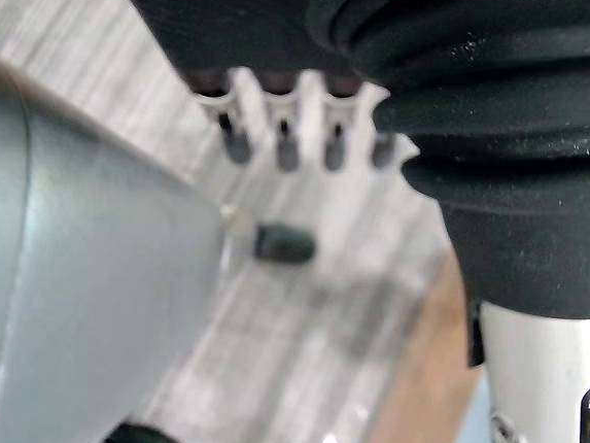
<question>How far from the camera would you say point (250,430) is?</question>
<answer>About 50.6 cm from the camera.</answer>
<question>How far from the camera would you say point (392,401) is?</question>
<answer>About 53.1 cm from the camera.</answer>
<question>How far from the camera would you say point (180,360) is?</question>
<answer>About 49.8 cm from the camera.</answer>
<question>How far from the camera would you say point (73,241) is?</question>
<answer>About 8.6 cm from the camera.</answer>
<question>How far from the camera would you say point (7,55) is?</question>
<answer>About 54.2 cm from the camera.</answer>
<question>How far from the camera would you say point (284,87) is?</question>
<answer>About 11.6 cm from the camera.</answer>
